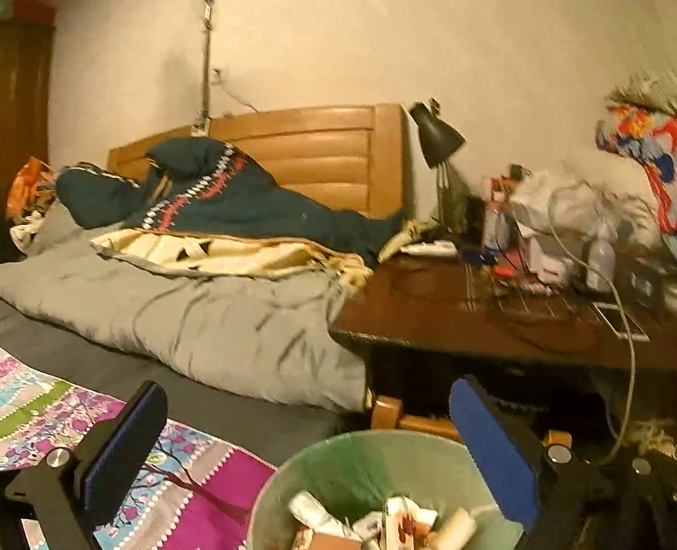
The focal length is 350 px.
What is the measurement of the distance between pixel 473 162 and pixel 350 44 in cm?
61.5

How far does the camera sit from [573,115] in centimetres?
90.7

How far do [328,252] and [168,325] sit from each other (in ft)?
1.279

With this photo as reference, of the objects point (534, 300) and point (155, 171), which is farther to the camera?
point (155, 171)

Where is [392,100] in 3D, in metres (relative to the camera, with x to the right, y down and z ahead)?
(0.199, -0.609, 1.086)

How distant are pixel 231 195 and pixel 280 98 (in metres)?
0.498

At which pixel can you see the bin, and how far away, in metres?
(363, 451), 0.339 metres

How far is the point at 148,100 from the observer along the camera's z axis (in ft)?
4.376

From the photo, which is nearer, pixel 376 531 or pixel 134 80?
pixel 376 531

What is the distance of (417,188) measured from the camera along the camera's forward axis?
3.774 feet

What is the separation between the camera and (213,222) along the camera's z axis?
83.7cm

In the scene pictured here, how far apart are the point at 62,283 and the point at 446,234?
114.2 centimetres

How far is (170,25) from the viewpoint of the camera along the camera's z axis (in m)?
1.190

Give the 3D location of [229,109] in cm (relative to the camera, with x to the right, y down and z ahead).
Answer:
(-43.3, -68.9, 124.7)

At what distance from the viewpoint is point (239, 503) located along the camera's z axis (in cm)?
28.9

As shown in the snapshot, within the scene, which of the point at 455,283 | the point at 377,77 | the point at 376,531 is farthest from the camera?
the point at 377,77

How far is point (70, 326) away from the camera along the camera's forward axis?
61.7 cm

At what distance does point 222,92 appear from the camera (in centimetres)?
123.3
